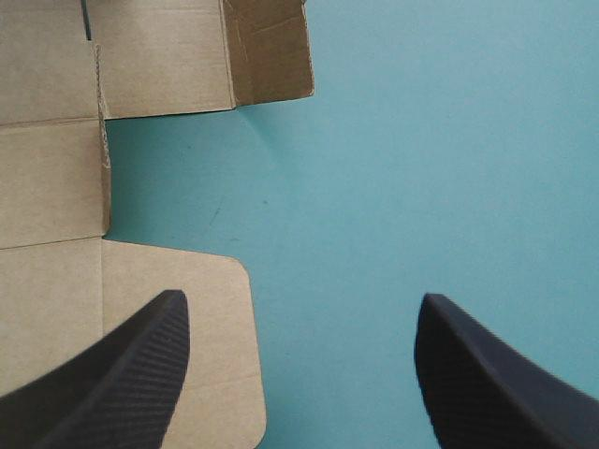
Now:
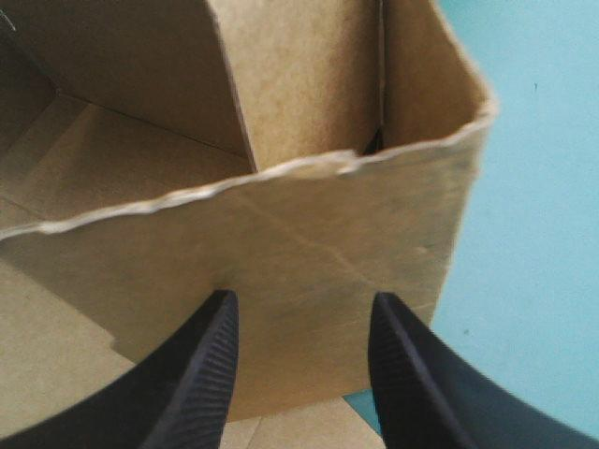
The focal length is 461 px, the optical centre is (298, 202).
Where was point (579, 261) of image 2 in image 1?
[333, 153]
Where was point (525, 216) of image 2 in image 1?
[297, 130]
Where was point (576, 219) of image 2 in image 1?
[327, 127]
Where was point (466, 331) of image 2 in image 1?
[273, 210]
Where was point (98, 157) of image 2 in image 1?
out of view
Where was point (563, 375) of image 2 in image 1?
[334, 221]
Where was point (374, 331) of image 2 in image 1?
on the gripper
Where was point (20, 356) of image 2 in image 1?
out of view
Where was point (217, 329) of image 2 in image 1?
on the gripper
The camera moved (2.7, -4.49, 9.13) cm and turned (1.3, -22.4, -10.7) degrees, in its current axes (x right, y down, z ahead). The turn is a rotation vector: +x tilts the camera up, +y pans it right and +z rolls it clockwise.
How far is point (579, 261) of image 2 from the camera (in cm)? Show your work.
Match in image 1: (333, 153)
Lens distortion: small
Corrected for the turn = (333, 153) rotated by (-1.3, 22.4, 10.7) degrees = (538, 185)
Shift in y = 185 - 261 = -76 px
Pixels from centre = 185 - 202 = -17 px
Depth = (focal length * move down - pixels from centre * move ahead) / shift = (461 * (-4.49) - (-17) * 9.13) / (-76) = (-2069.89 - (-155.21)) / (-76) = -1914.68 / (-76) = 25.2 cm
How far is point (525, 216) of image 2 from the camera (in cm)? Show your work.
Match in image 1: (297, 130)
Lens distortion: small
Corrected for the turn = (297, 130) rotated by (-1.3, 22.4, 10.7) degrees = (500, 154)
Shift in y = 154 - 216 = -62 px
Pixels from centre = 154 - 202 = -48 px
Depth = (focal length * move down - pixels from centre * move ahead) / shift = (461 * (-4.49) - (-48) * 9.13) / (-62) = (-2069.89 - (-438.24)) / (-62) = -1631.65 / (-62) = 26.3 cm
